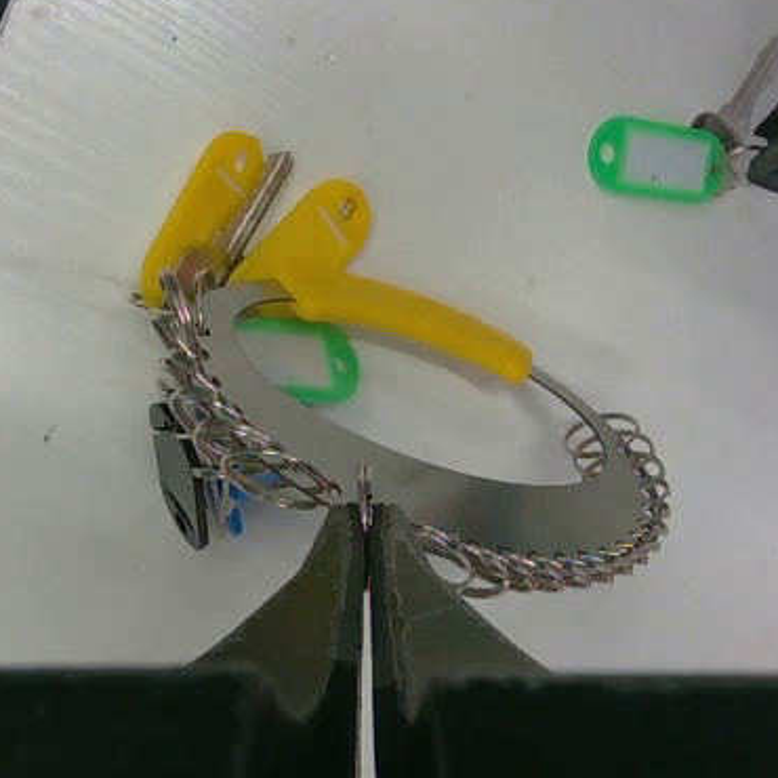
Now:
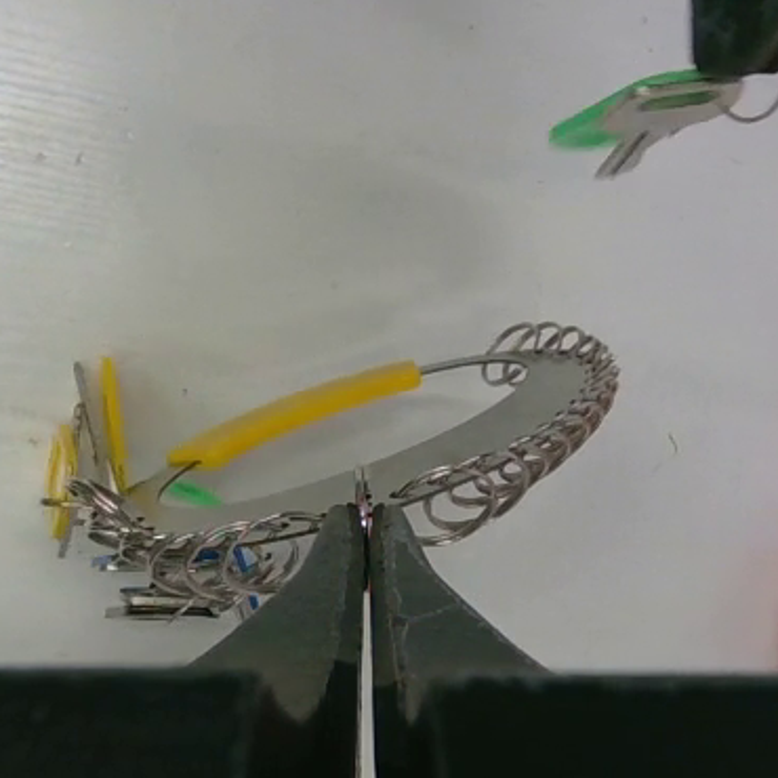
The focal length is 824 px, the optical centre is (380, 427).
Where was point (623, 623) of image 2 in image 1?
hidden
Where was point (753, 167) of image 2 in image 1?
out of view
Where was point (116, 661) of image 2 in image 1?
[184, 591]
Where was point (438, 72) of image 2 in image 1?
[714, 88]
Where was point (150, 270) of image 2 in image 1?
hidden
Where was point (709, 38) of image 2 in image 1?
moved
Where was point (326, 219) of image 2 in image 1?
[549, 207]
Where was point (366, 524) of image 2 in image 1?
on the gripper
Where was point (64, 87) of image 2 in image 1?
out of view
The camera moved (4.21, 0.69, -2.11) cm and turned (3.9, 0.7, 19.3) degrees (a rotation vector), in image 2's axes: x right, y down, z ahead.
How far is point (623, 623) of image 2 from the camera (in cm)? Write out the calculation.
Match in image 1: hidden, so can't triangulate
Estimated depth: about 32.8 cm
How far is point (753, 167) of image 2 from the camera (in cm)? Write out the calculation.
Match in image 1: out of view, so can't triangulate
Estimated depth: about 34.5 cm
